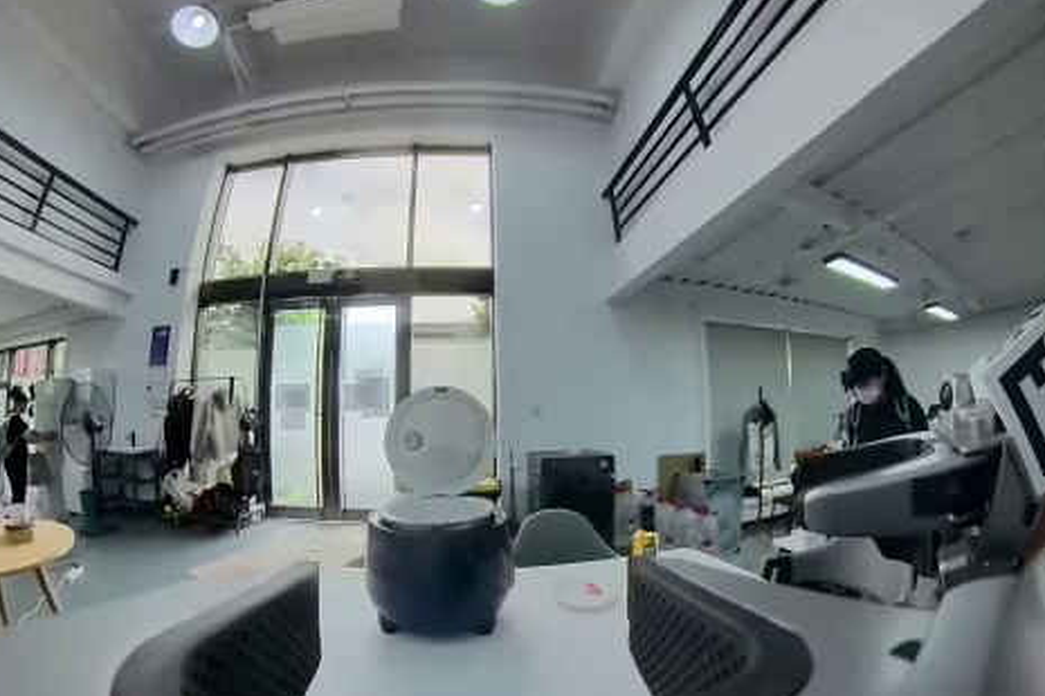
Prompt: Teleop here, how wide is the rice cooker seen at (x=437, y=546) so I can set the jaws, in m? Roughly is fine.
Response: Best guess: 0.24 m.

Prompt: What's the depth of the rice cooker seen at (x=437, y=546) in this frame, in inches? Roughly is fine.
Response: Close to 22 in.

